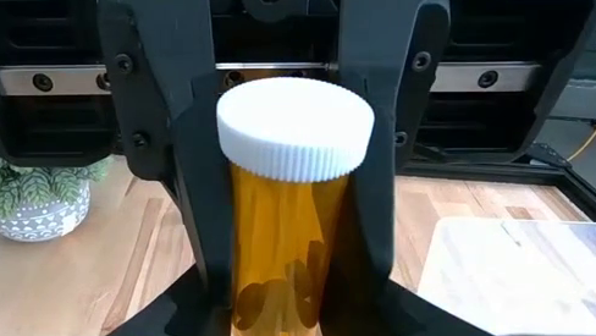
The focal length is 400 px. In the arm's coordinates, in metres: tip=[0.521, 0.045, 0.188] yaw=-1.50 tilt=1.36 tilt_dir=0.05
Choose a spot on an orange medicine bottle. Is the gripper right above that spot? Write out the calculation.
Orange medicine bottle: pixel (287, 240)
Spot straight below the gripper: (280, 257)
Offset right in the picture ≈ -0.004 m
Offset up in the picture ≈ -0.023 m (measured in the arm's xy plane; from this camera angle, the point appears above the landing spot)
Picture right, in the arm's axes = (cos(yaw), sin(yaw)) = (cos(-1.50), sin(-1.50)) = (0.071, -0.997)
Picture up, in the arm's axes = (-sin(yaw), cos(yaw)) = (0.997, 0.071)
Move = offset right × picture right + offset up × picture up = -0.004 × (0.071, -0.997) + (-0.023) × (0.997, 0.071) = (-0.023, 0.002) m
Target = tip + move = (0.521, 0.045) + (-0.023, 0.002) = (0.498, 0.047) m
Distance to move = √((-0.023)² + 0.002²) = 0.023 m
Lined up (within 0.02 m)? 0.023 ≥ 0.02, so no
